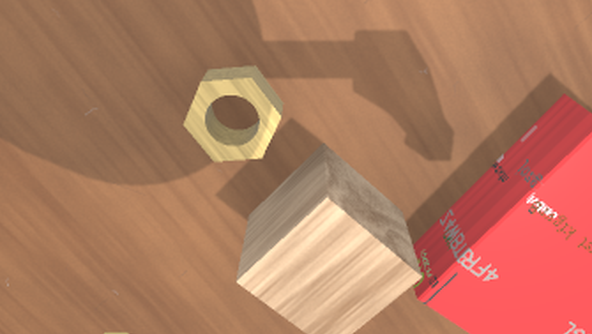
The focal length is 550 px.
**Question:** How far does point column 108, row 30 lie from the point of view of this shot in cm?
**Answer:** ~16.9 cm

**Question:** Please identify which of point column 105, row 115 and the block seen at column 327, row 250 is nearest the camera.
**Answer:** The block seen at column 327, row 250

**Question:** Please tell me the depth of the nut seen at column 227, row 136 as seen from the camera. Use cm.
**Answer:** ~17.5 cm

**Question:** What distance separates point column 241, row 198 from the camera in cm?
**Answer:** ~19.2 cm

